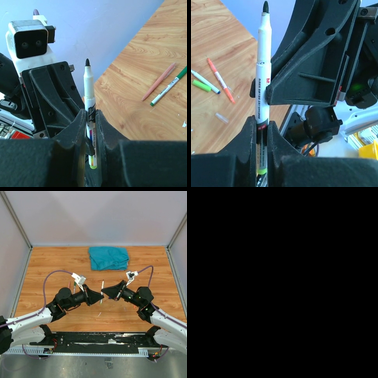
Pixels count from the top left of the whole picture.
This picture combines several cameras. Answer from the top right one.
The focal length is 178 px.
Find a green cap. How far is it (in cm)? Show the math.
Pixel: (201, 86)
Opposite edges: (192, 81), (210, 90)
Span in pixels = sqrt((210 - 192)^2 + (90 - 81)^2) = 20 px
Real span ≈ 4.3 cm
Distance from the camera = focal length * real span / span in pixels = 178 * 4.3 / 20 = 38.3 cm
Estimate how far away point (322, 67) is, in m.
0.167
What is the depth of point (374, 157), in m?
0.681
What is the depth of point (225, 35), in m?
0.555
